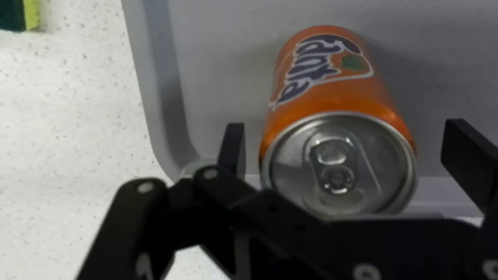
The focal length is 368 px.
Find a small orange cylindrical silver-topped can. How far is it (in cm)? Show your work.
Location: (335, 103)
Opposite edges: (265, 122), (403, 120)
Apparent size = √((403 - 265)² + (122 - 120)²) = 138 px
True size ≈ 5.0 cm
Distance from the camera = focal length · true size / apparent size = 368 · 5.0 / 138 = 13.3 cm
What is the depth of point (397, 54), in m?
0.215
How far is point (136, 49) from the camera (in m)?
0.208
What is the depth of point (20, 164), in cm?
27.0
